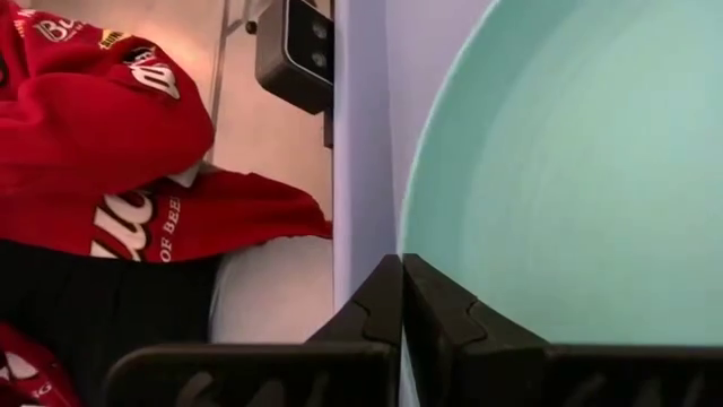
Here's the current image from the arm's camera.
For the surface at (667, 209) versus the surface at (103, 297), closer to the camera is the surface at (667, 209).
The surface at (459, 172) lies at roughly 13.7cm from the camera.
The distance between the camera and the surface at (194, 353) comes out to 3.5cm.
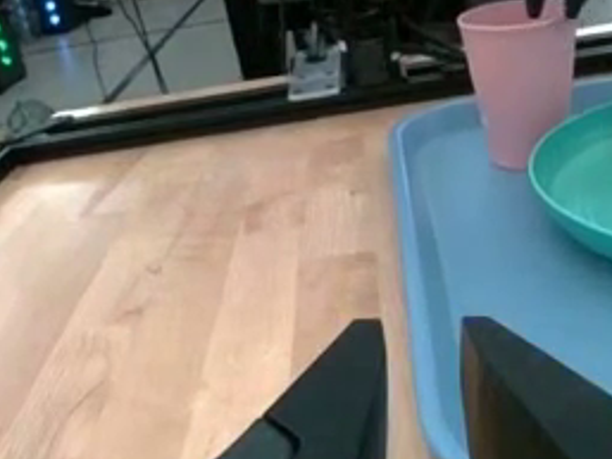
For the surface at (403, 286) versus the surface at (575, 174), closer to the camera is the surface at (403, 286).
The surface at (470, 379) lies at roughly 9.5cm from the camera.
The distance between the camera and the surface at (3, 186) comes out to 74.0cm.
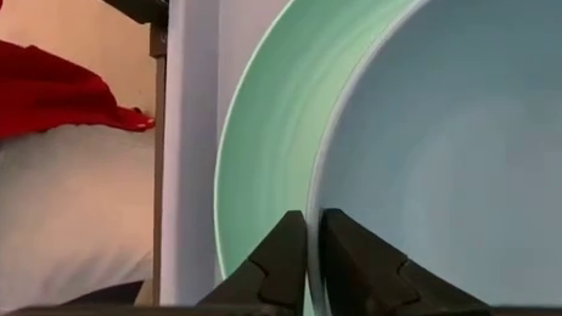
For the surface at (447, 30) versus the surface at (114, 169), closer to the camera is the surface at (447, 30).
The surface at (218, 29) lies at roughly 22.2cm from the camera.
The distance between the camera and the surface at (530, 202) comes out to 14.6cm.
